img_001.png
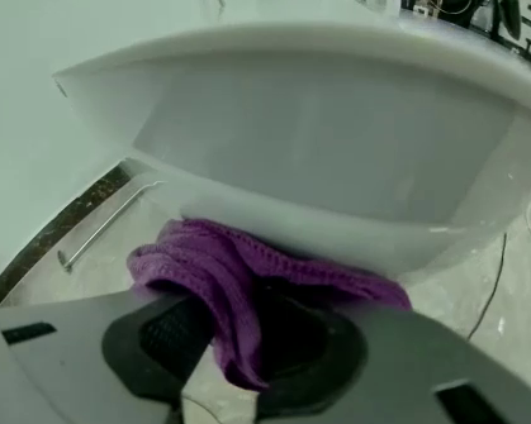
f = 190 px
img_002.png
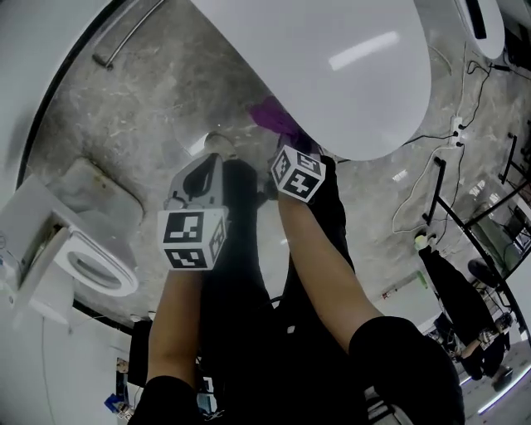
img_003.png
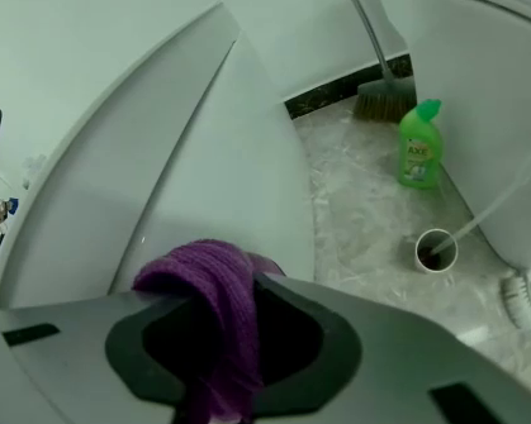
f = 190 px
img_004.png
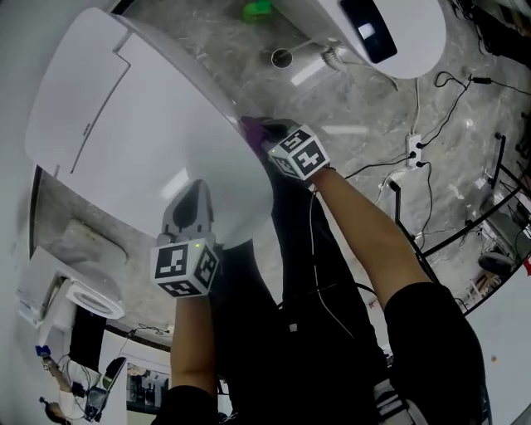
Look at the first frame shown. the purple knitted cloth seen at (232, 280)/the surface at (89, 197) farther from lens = surface at (89, 197)
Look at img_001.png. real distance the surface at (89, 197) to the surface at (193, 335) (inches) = 33
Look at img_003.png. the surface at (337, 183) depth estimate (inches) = 21
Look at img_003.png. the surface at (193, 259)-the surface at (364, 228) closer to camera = surface at (193, 259)
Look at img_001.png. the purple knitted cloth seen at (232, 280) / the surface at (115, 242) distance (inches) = 26
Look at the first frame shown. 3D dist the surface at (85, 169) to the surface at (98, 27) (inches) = 21
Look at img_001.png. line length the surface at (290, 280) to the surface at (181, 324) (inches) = 2
